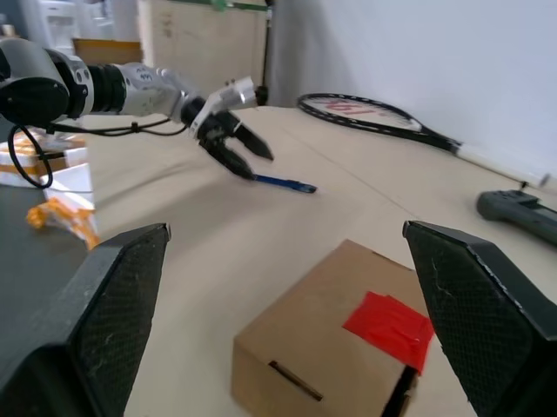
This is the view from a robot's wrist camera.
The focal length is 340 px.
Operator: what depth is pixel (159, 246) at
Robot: Close to 0.096 m.
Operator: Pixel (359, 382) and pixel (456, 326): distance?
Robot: Around 0.116 m, point to point.
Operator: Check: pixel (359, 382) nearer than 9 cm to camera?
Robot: No.
